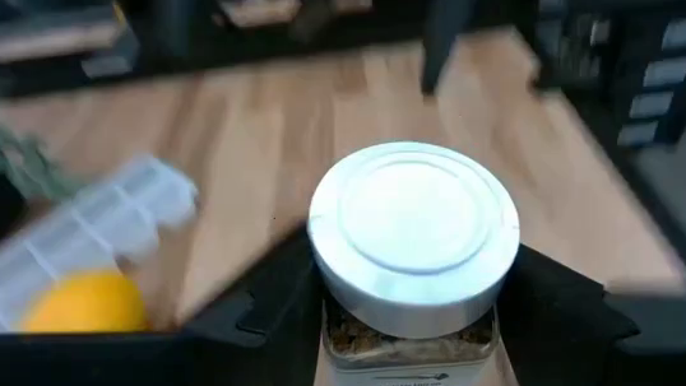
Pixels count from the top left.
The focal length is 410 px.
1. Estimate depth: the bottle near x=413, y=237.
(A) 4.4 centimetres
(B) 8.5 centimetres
B
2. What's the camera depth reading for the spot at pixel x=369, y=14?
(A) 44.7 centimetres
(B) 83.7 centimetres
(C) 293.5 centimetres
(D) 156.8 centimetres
A
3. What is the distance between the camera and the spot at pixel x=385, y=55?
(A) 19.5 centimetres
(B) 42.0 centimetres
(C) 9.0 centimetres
B
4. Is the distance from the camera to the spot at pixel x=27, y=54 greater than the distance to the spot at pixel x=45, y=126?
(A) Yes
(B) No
A
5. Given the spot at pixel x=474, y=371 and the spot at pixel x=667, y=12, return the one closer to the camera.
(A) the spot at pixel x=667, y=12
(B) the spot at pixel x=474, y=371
B
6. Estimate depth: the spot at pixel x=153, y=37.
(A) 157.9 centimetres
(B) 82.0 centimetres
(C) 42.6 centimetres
C
